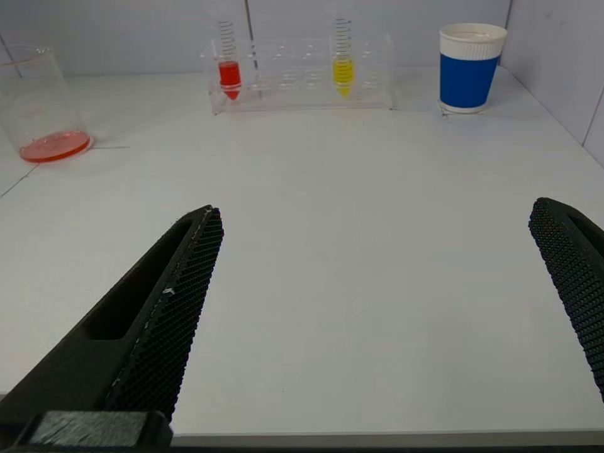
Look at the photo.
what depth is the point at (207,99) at 602 millimetres
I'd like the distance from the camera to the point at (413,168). 409 millimetres
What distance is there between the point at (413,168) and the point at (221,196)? 192 millimetres
